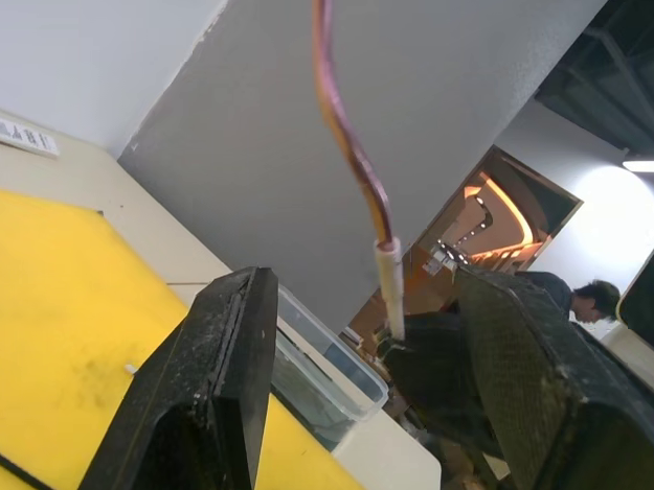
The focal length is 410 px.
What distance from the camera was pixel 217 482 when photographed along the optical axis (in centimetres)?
6.1

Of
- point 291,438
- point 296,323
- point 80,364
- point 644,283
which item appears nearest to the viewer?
point 644,283

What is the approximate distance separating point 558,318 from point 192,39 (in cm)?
85.4

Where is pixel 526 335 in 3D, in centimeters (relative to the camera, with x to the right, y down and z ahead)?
(3.3, 1.5, 6.7)

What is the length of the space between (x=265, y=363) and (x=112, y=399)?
22.1cm

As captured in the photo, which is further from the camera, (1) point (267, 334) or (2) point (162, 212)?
(2) point (162, 212)

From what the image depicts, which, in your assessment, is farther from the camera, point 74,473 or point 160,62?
point 160,62

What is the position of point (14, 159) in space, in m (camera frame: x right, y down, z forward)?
(-0.371, -0.102, 0.489)

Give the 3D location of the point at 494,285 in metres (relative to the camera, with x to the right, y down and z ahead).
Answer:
(0.032, 0.008, 0.078)

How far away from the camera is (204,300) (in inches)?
2.97

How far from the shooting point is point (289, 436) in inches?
13.44

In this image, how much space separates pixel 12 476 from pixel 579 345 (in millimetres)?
225

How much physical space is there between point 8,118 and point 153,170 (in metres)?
0.243

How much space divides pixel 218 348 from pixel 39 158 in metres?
0.613

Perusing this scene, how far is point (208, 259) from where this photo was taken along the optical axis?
0.656 meters

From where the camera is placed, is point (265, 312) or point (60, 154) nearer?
point (265, 312)

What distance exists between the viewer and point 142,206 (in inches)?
26.03

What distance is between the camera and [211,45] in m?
0.774

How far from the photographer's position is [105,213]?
1.743 feet

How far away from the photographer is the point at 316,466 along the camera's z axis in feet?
1.083

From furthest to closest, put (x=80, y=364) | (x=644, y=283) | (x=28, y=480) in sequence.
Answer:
(x=80, y=364)
(x=28, y=480)
(x=644, y=283)

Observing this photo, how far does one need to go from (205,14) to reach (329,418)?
2.397 ft

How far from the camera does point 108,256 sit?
40.2 centimetres
